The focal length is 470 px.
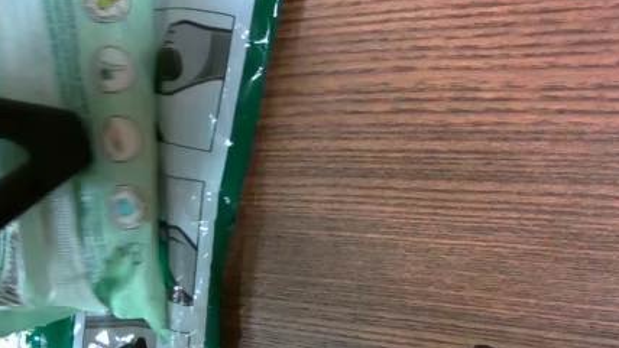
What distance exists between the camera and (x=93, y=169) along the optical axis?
130 millimetres

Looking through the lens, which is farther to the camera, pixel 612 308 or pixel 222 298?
pixel 222 298

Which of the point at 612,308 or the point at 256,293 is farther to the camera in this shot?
the point at 256,293

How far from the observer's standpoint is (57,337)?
0.549 ft

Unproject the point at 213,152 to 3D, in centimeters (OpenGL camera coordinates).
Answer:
(-2.8, 0.6, -13.5)

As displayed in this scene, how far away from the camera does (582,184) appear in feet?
0.387

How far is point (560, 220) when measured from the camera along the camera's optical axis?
0.394 feet

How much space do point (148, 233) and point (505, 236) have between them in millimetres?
99

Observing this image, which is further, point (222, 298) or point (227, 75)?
point (222, 298)

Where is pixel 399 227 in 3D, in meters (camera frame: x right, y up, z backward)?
(0.026, -0.015, -0.134)

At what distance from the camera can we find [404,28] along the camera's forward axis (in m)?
0.130

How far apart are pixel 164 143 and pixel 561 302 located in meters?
0.117

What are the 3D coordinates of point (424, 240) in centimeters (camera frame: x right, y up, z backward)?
(3.2, -1.9, -13.2)

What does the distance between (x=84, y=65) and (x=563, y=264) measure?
0.449 feet

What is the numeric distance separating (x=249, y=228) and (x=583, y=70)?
10.3cm

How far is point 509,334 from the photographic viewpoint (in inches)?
4.95

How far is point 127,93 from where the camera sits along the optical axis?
0.129 meters

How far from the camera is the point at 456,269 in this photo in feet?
0.425

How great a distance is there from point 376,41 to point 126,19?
0.069 metres

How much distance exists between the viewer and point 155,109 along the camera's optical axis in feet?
0.446

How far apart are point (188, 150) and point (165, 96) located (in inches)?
0.67
